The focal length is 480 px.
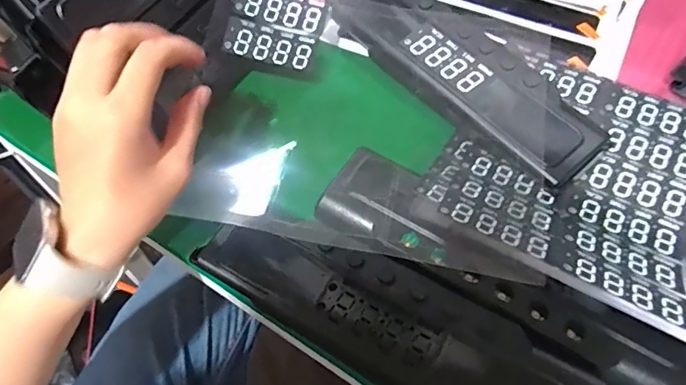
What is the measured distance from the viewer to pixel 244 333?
1.859 ft

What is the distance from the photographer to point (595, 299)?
12.16 inches

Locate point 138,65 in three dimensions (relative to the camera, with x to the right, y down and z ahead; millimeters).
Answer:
(-108, -67, 242)

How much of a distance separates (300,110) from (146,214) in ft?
0.61

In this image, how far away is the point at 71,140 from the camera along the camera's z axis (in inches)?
9.65

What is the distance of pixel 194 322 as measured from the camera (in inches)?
20.09

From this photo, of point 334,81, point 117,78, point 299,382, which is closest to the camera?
point 117,78

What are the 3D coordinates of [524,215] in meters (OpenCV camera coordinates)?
(0.124, 0.016, 0.350)

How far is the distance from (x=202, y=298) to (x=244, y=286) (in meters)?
0.24

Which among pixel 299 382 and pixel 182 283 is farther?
pixel 299 382

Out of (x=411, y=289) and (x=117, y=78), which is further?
(x=411, y=289)

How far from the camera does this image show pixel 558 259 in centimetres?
32.0

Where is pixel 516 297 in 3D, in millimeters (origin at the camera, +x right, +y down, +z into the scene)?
(106, 65, 313)

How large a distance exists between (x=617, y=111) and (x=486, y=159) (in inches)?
4.50

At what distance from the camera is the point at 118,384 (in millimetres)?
467

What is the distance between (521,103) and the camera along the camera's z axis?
1.233 feet

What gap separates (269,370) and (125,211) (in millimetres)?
896

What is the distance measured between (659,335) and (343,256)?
7.40 inches

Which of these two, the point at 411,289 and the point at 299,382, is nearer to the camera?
the point at 411,289

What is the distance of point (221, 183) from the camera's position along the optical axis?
333mm

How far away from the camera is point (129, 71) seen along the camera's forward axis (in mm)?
239

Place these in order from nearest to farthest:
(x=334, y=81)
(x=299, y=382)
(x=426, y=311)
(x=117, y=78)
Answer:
(x=117, y=78), (x=426, y=311), (x=334, y=81), (x=299, y=382)

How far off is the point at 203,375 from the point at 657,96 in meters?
0.50
